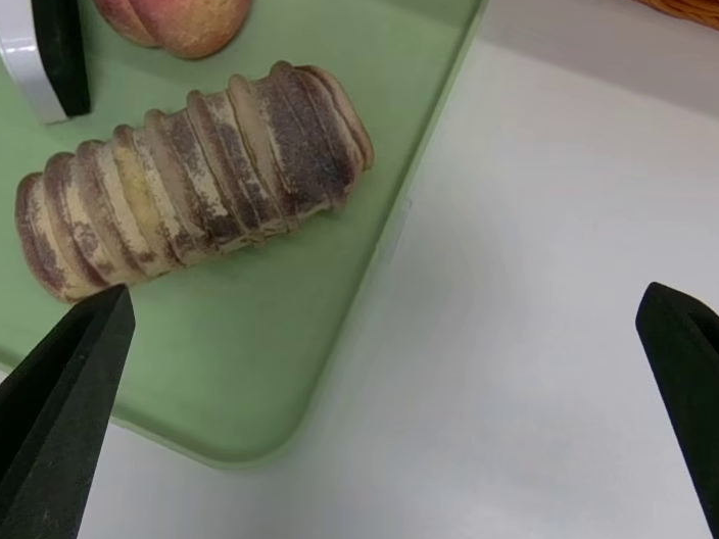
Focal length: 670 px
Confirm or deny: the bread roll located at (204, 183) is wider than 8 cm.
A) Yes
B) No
B) No
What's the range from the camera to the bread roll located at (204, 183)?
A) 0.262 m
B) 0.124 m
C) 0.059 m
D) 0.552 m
A) 0.262 m
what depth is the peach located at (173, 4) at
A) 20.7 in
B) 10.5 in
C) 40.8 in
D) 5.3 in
B) 10.5 in
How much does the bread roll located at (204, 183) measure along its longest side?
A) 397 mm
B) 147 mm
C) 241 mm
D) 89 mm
B) 147 mm
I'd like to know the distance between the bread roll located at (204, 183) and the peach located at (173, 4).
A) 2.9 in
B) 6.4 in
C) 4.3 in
A) 2.9 in
